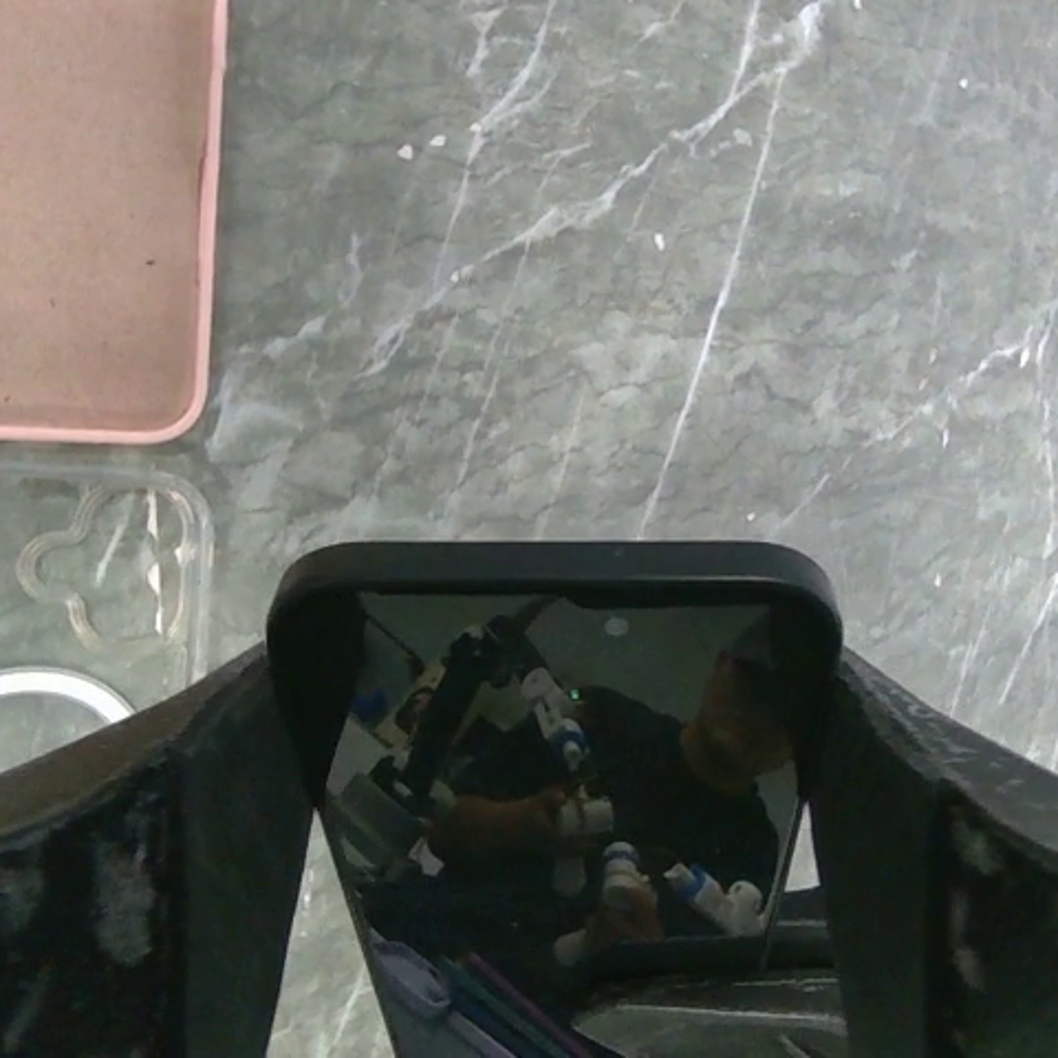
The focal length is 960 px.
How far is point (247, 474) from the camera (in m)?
0.24
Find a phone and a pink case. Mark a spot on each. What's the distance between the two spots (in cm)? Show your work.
Phone: at (554, 695), depth ~ 12.1 cm
Pink case: at (9, 120), depth ~ 20.0 cm
Difference across the image ~ 16.2 cm
Depth difference = 20.0 - 12.1 = 7.9 cm
Distance = sqrt(difference across the image**2 + depth difference**2) = sqrt(16.2**2 + 7.9**2) = 18.0 cm
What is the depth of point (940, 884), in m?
0.09
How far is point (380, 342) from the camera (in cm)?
26.3
